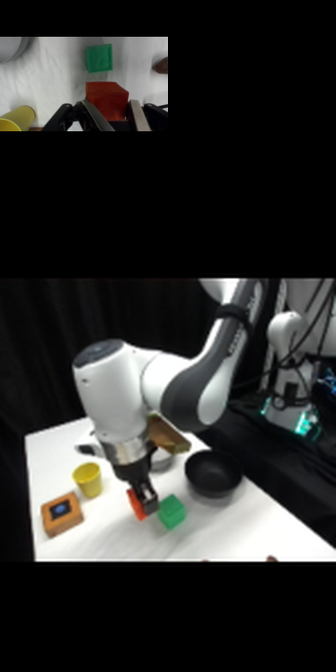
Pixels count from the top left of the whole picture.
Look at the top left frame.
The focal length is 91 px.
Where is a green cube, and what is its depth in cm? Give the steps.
Pixel: (99, 58)
Opposite edges: (98, 45), (99, 71)
Size in pixels = √((99 − 98)² + (71 − 45)²) = 26 px
True size ≈ 5.3 cm
Distance = focal length × true size / size in pixels = 91 × 5.3 / 26 = 18.6 cm
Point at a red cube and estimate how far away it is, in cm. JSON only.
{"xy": [106, 99], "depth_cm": 11.4}
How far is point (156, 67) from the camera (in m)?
0.24
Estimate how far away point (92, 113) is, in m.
0.09
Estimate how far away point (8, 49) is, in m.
0.23
